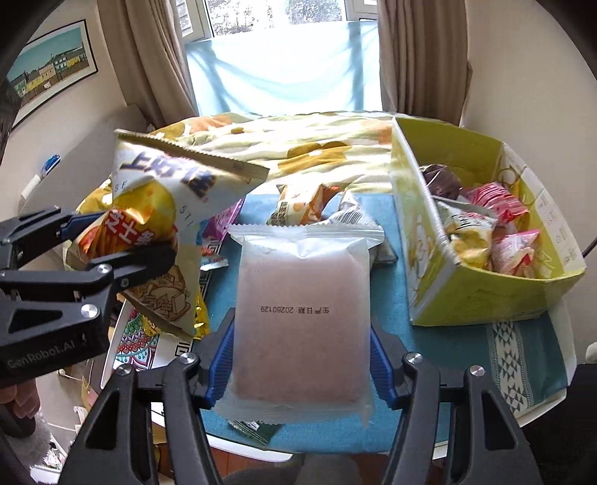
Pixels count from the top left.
[request] How far away does the surface at (267, 373) sit from the point where this was shot? (Unit: centimeters) Digits only.
[reply] 8
[request] Estimate depth: the surface at (384, 177). (Unit: centimeters) Digits only.
[reply] 64
[request] I want to know how far the surface at (293, 169) is from the camera. (Unit: centimeters) Digits only.
[reply] 73
[request] Give me the depth of the surface at (322, 155). (Unit: centimeters) Digits only.
[reply] 75
